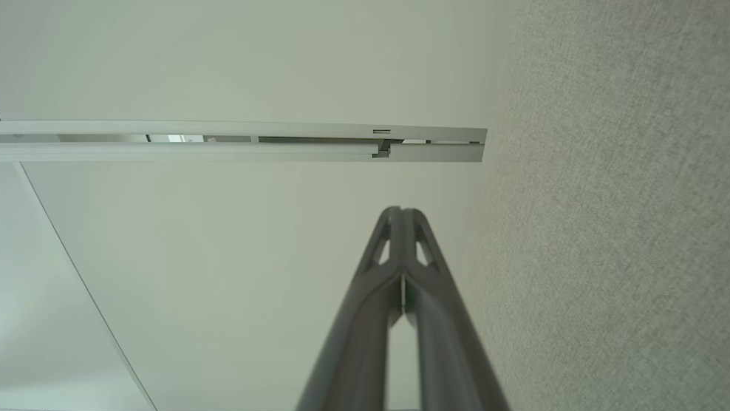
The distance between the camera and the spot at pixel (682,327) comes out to 14.4 cm.
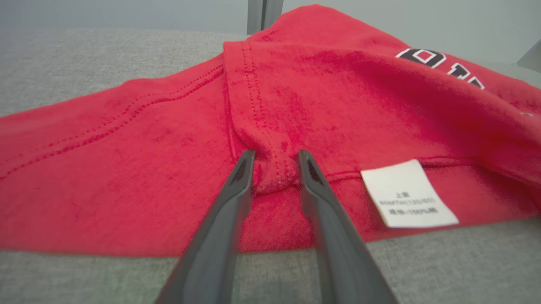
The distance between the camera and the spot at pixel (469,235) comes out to 10.1 cm.
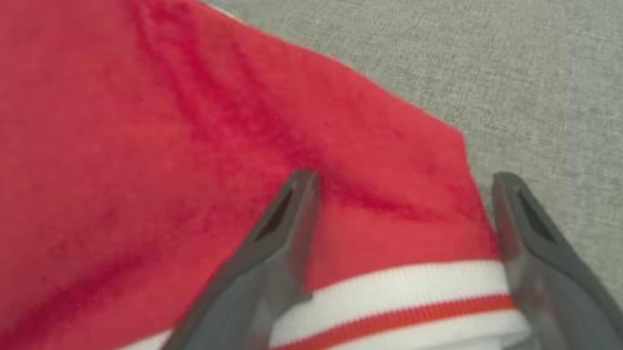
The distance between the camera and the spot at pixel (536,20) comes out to 15.3 cm.
